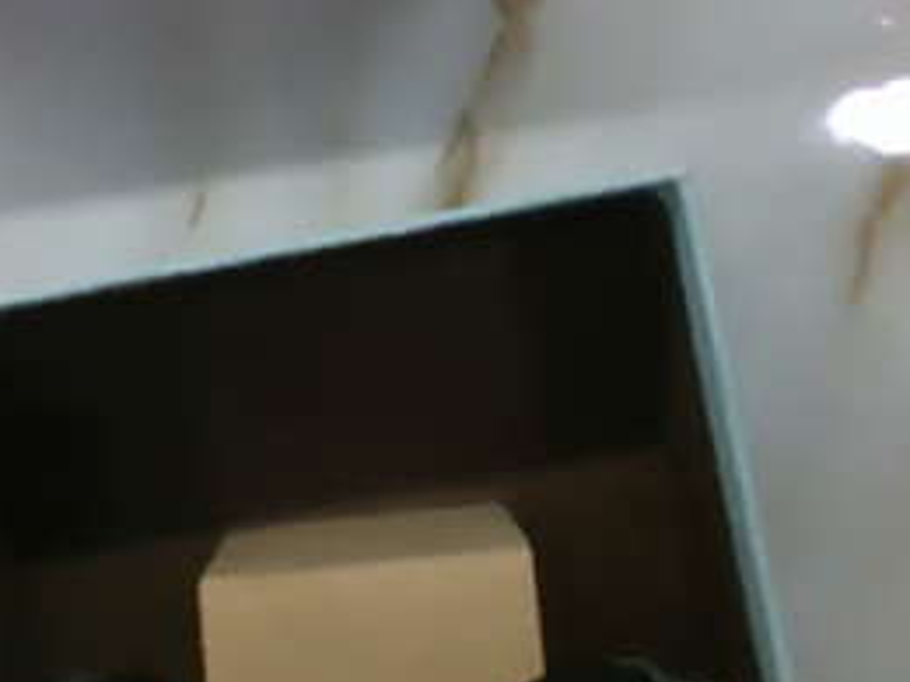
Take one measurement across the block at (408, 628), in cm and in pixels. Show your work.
Real size ≈ 5.9 cm
Edge pixels: (205, 647), (537, 617)
Apparent size = √((537 − 205)² + (647 − 617)²) = 333 px
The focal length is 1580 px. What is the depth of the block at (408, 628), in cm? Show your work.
Depth = focal length × real size / apparent size = 1580 × 5.9 / 333 = 28.0 cm
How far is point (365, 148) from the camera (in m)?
0.343
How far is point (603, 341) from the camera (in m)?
0.340
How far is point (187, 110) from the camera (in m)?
0.343
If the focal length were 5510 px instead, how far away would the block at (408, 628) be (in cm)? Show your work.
Depth = focal length × real size / apparent size = 5510 × 5.9 / 333 = 97.6 cm
